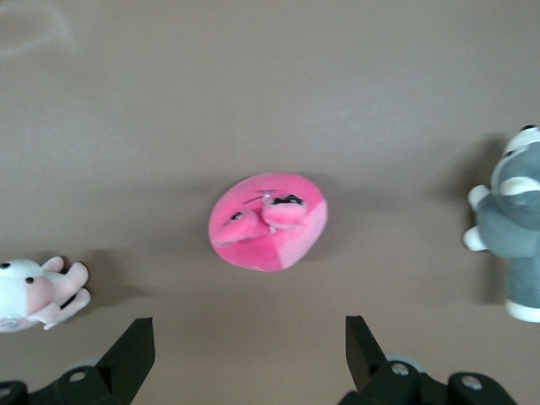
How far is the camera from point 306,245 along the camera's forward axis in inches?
18.88

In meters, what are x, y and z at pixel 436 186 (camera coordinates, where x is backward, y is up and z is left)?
(-0.544, 0.028, -0.276)

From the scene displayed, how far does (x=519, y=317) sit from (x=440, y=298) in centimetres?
11.9

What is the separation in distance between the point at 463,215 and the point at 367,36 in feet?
1.099

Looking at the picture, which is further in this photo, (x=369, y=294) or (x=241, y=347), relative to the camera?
(x=241, y=347)

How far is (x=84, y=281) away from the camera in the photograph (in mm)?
627

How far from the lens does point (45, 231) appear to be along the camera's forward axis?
2.096 ft

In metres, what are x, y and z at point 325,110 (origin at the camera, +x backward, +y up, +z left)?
(-0.544, 0.155, -0.089)

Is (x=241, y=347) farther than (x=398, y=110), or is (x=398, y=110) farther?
(x=241, y=347)

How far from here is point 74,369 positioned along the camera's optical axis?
10.6 cm

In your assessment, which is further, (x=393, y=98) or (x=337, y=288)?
(x=337, y=288)

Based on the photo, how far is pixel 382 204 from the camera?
1.835ft

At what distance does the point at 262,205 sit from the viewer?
0.432 meters

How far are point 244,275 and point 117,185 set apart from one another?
29.0 centimetres

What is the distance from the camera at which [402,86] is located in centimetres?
52.4

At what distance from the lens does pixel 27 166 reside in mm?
620

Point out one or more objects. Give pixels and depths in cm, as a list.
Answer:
- pink toy (268, 223): 40.4 cm

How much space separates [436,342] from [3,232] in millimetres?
862
